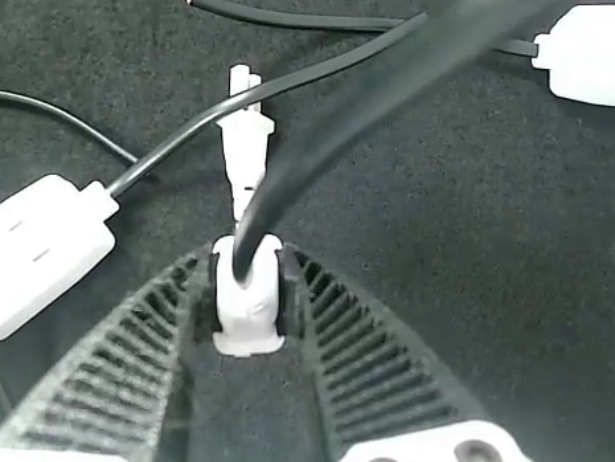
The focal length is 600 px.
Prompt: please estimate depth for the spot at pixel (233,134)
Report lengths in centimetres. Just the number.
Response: 18.7

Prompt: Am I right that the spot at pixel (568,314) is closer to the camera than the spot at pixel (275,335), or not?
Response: No.

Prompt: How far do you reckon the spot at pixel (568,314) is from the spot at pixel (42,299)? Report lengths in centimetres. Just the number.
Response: 16.4

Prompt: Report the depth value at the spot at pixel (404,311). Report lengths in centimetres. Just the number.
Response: 19.6

